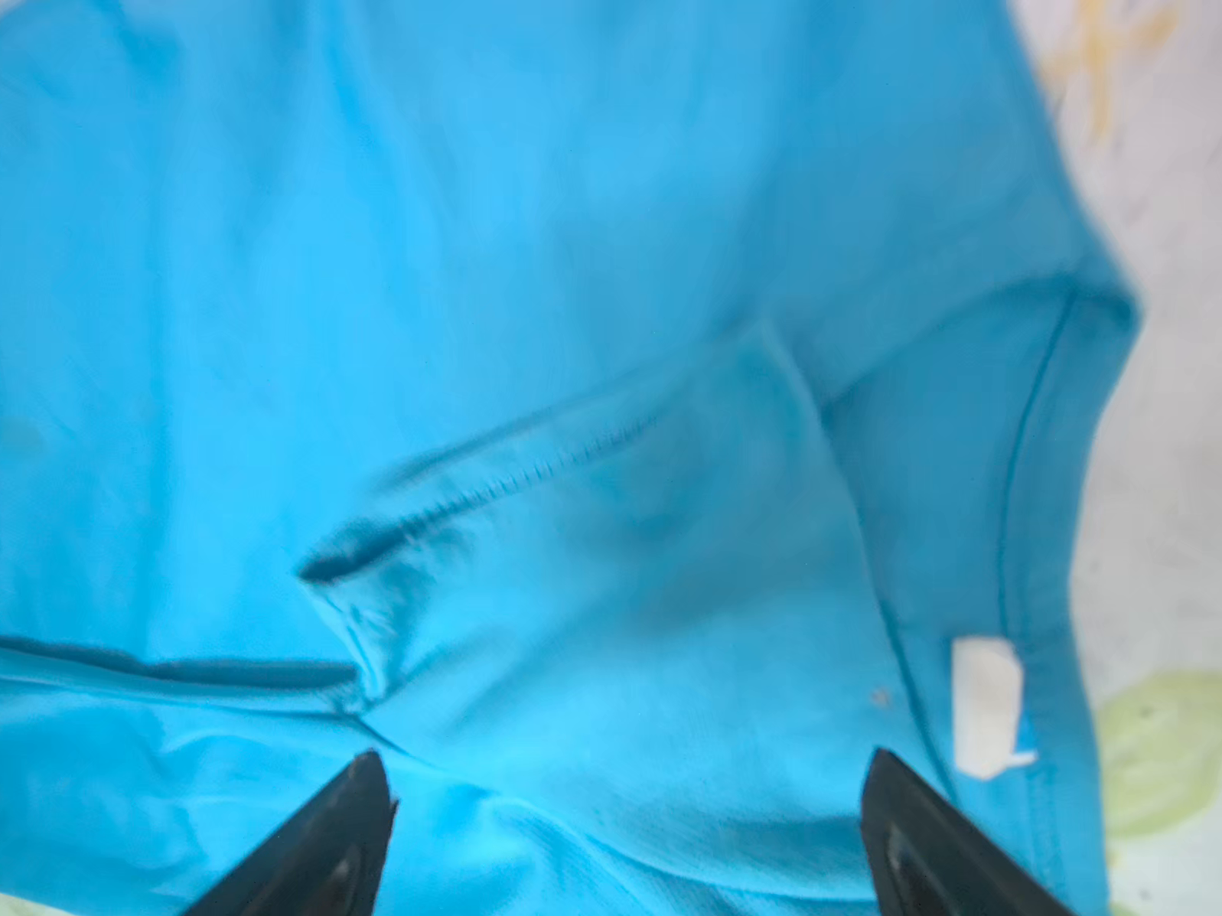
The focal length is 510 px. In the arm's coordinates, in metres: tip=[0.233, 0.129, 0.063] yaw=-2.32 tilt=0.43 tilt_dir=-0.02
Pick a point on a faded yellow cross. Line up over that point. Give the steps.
Faded yellow cross: pixel (1100, 43)
Where the gripper would land: (669, 657)
Gap right in the image ≈ 0.083 m
Gap up in the image ≈ 0.128 m
Image right, in the arm's axes = (cos(yaw), sin(yaw)) = (cos(-2.32), sin(-2.32)) = (-0.681, -0.732)
Image up, in the arm's axes = (-sin(yaw), cos(yaw)) = (0.732, -0.681)
Move = gap right × image right + gap up × image up = 0.083 × (-0.681, -0.732) + 0.128 × (0.732, -0.681) = (0.037, -0.148) m
Target = tip + move = (0.233, 0.129) + (0.037, -0.148) = (0.270, -0.019) m
Length of the move = √(0.037² + (-0.148)²) = 0.153 m
Lined up already (within 0.02 m)? 0.153 ≥ 0.02, so no
